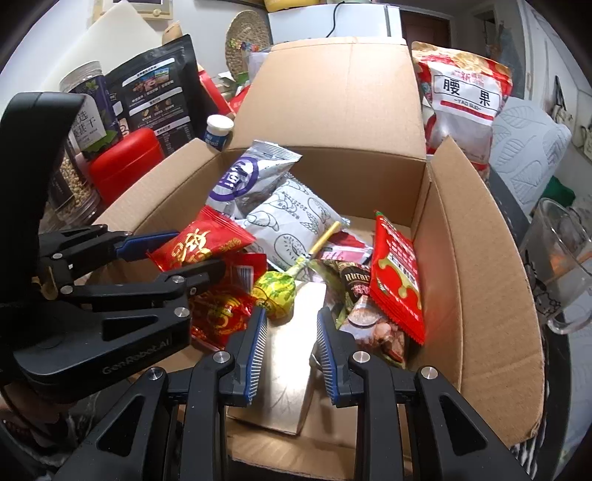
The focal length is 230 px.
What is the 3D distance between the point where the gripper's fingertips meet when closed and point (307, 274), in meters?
0.038

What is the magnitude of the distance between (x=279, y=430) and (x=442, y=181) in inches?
8.00

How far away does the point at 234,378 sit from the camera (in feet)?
0.215

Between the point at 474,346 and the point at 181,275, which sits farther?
the point at 181,275

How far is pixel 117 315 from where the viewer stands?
0.069 metres

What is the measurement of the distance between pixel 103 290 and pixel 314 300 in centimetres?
12.2

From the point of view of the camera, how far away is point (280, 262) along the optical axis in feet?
0.548

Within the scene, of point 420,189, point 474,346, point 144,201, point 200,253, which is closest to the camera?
point 474,346

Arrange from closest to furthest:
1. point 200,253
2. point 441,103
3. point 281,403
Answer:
point 281,403
point 200,253
point 441,103

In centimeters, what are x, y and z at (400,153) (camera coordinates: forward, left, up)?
(18.7, -10.5, 9.6)

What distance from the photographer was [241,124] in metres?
0.249

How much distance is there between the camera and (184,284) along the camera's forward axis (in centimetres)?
10.9

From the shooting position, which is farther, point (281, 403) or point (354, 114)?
point (354, 114)

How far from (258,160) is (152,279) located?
0.152 meters

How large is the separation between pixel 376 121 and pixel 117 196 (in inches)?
11.73

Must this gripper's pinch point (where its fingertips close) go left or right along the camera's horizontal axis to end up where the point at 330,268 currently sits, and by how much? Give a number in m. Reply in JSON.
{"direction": "right", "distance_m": 0.026}

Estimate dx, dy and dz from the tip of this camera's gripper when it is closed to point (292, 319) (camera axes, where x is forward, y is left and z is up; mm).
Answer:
(11, 1, -6)

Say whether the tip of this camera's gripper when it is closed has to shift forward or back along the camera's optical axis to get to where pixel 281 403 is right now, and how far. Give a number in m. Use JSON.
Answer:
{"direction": "back", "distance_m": 0.019}

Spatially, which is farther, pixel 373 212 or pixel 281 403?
pixel 373 212

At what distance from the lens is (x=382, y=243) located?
6.30 inches

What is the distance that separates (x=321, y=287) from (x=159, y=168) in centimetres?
19.0

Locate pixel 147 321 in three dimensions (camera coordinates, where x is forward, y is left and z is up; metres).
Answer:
(0.078, 0.060, -0.029)

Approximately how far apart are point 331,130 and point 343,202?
0.271ft

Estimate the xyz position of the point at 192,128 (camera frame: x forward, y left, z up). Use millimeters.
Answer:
(276, 144, 182)

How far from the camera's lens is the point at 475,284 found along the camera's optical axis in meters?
0.078

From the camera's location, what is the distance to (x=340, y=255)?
0.680ft

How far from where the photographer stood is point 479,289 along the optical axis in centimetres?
7.5
